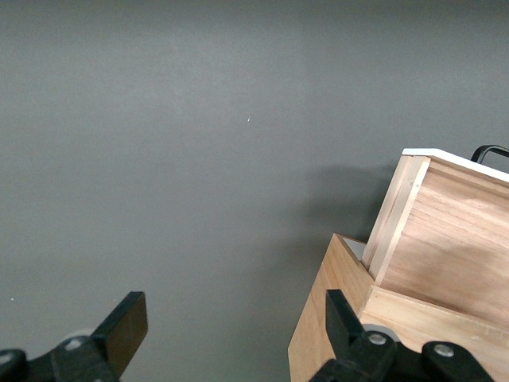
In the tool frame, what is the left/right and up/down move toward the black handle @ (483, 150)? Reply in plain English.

0.297 m to the right and 0.098 m up in the gripper's frame.

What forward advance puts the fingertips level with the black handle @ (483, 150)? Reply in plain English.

The black handle @ (483, 150): 0.233 m.

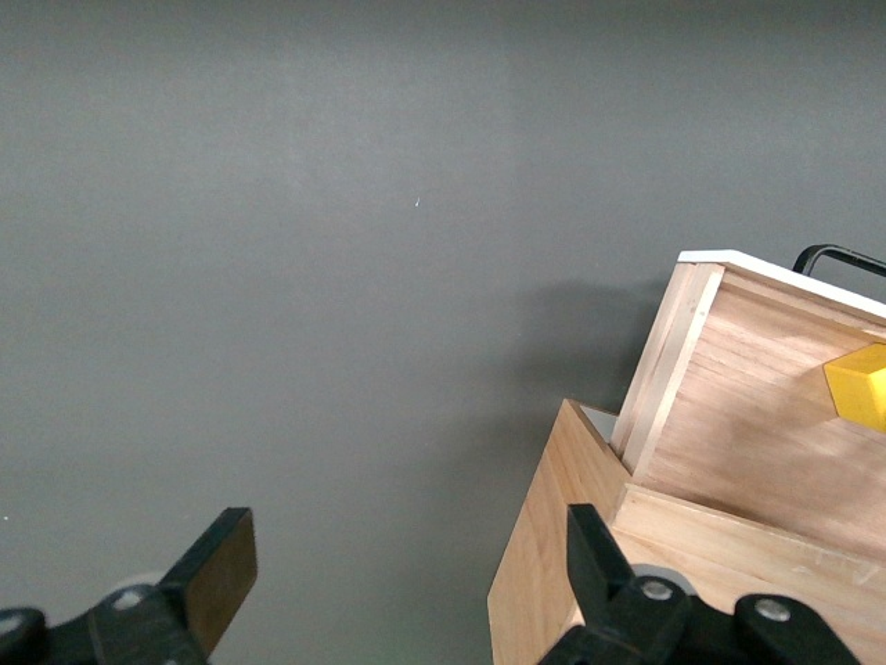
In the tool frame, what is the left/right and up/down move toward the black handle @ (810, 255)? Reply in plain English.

0.282 m to the right and 0.103 m up in the gripper's frame.

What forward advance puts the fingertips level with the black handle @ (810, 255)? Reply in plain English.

The black handle @ (810, 255): 0.245 m.

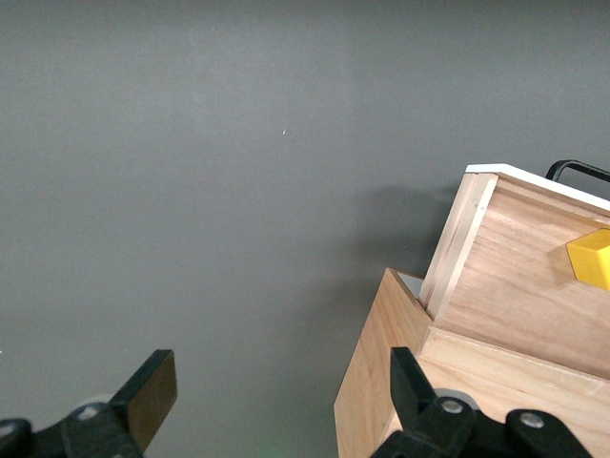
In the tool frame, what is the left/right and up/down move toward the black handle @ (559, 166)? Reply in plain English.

0.280 m to the right and 0.113 m up in the gripper's frame.

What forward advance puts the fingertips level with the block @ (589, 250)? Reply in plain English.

The block @ (589, 250): 0.239 m.

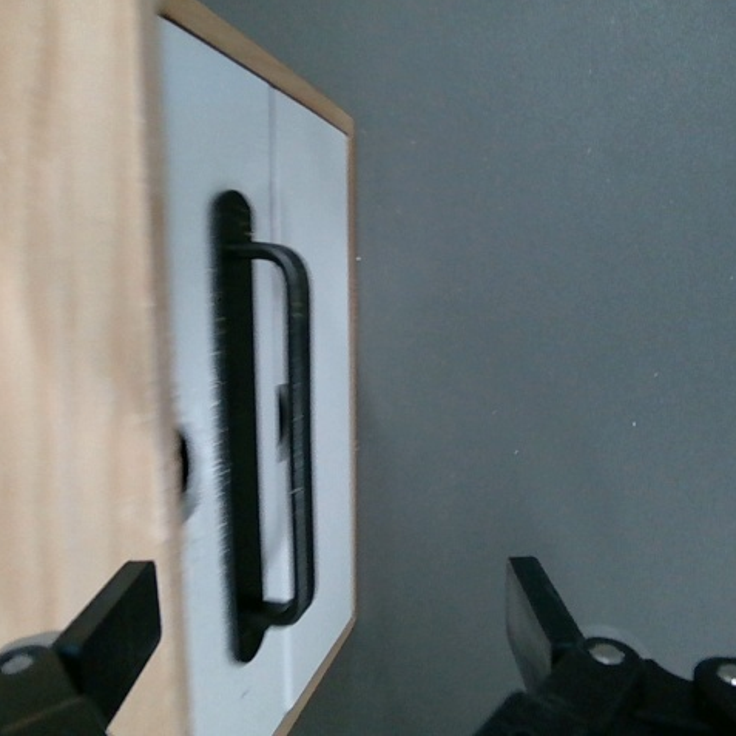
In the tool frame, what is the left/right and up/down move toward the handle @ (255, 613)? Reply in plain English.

0.043 m to the left and 0.056 m down in the gripper's frame.

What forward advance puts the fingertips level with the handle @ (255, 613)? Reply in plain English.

The handle @ (255, 613): 0.100 m.

